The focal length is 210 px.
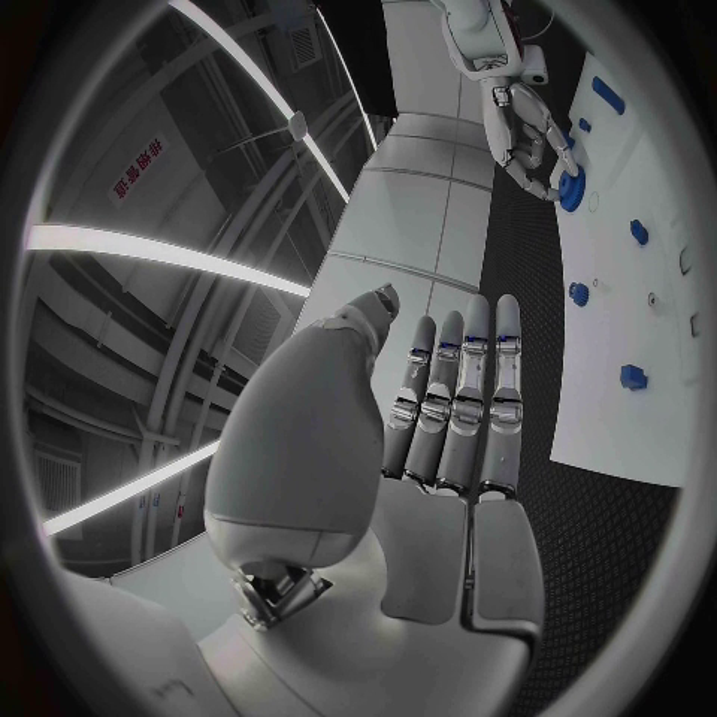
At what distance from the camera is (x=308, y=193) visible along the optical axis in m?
2.112

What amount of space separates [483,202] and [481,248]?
384 mm

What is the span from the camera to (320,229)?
9.750 feet

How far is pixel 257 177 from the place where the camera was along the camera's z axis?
1954mm

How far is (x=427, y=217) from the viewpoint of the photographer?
1.266 m

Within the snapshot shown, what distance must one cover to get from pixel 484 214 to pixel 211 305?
7.962 feet

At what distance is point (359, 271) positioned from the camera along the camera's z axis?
132.2 centimetres

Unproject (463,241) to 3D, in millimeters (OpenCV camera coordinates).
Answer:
(680, -634, 1165)

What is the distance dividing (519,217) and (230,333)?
2275 mm

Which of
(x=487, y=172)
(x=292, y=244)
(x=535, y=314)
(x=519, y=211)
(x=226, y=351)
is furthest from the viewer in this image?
(x=292, y=244)

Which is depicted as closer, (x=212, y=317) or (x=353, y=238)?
(x=353, y=238)

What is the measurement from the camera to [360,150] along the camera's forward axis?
3.245 m

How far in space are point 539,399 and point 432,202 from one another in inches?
58.48

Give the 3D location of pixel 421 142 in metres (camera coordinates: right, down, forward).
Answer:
(0.600, -1.749, 1.537)

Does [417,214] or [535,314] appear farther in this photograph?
[417,214]

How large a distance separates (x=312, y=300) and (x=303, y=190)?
1658mm

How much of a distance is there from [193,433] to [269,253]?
178.1 cm

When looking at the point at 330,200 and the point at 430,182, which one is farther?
the point at 330,200

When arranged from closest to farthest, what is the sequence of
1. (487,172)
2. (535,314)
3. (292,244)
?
(535,314) < (487,172) < (292,244)

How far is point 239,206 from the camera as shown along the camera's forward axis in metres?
1.780

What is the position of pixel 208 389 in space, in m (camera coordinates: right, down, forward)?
(-1.572, 0.247, 1.685)

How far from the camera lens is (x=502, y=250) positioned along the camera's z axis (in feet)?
1.287

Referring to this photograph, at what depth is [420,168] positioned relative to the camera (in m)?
1.409
